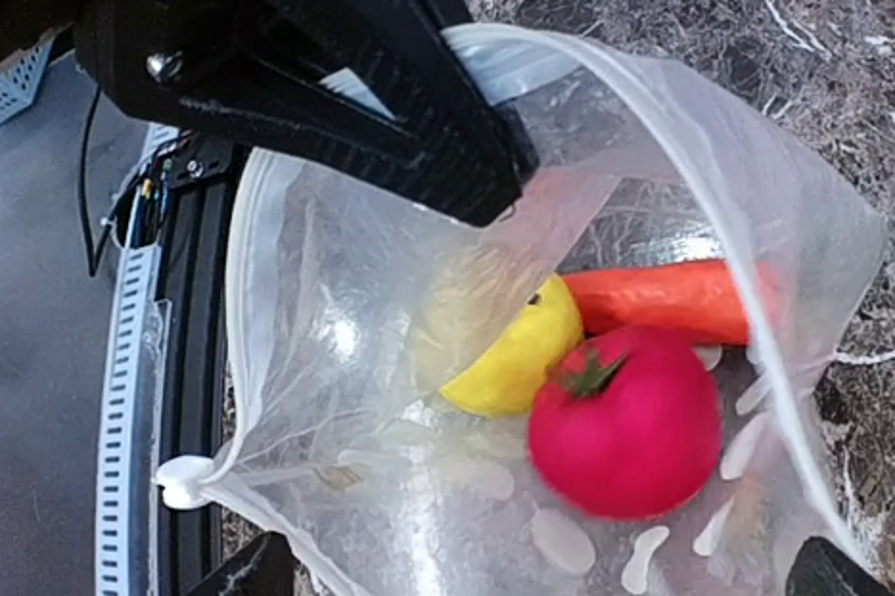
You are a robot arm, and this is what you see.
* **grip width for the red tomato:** 78 mm
